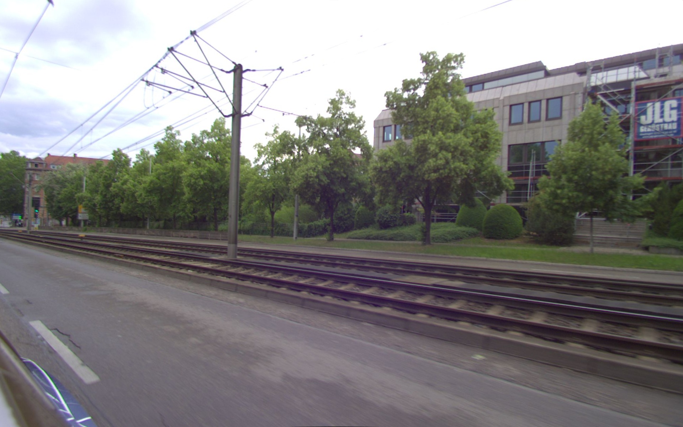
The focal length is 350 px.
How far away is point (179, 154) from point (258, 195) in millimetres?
22190

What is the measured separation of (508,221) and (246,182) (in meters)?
21.2

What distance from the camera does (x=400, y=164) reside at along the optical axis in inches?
793

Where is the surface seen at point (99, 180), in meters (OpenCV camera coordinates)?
(-37.74, -4.89, 56.50)

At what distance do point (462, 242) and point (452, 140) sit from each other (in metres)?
9.64

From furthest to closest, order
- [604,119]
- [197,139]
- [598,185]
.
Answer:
1. [197,139]
2. [604,119]
3. [598,185]

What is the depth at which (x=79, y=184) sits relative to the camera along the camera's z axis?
7060 cm

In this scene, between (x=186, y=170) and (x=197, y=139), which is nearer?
(x=197, y=139)

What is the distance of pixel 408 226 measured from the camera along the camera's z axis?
31.5 meters

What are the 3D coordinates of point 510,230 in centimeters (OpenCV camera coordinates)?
(1173, 116, 2384)

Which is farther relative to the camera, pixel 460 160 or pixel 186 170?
pixel 186 170

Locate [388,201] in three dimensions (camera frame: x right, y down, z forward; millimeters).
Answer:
(3426, -690, 23381)

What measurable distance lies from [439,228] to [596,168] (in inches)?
586

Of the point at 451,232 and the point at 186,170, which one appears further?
the point at 186,170

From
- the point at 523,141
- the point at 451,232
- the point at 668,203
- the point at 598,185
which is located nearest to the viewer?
the point at 598,185

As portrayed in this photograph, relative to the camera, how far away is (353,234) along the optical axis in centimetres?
3208

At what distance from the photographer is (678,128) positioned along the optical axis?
72.6 ft

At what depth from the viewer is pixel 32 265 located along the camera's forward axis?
12.3 metres

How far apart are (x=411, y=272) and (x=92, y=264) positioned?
36.3ft

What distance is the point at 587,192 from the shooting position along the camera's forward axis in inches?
637

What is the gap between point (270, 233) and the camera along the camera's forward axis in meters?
38.0

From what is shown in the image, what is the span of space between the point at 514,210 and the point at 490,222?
180 cm

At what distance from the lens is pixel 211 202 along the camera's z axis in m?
36.9
